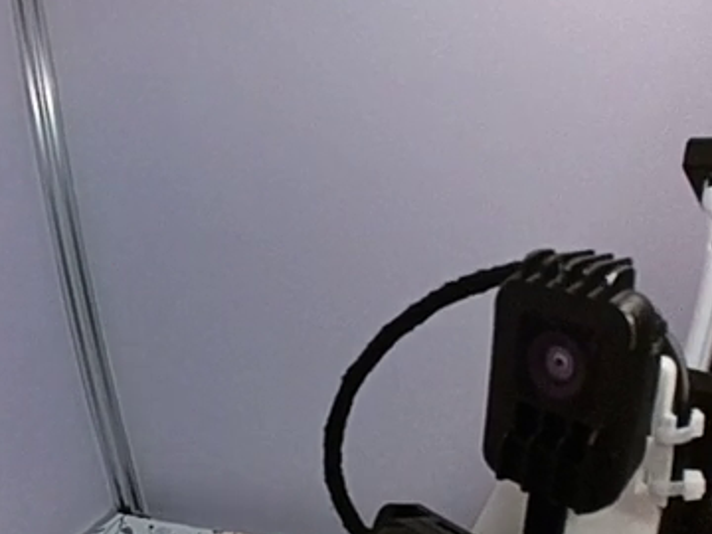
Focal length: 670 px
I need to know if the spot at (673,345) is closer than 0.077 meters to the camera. No
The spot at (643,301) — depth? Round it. Around 0.13 meters
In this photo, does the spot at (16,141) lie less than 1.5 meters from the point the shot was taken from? Yes
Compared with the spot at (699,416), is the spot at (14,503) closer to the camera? No
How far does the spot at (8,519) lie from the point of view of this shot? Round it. Around 0.71 meters
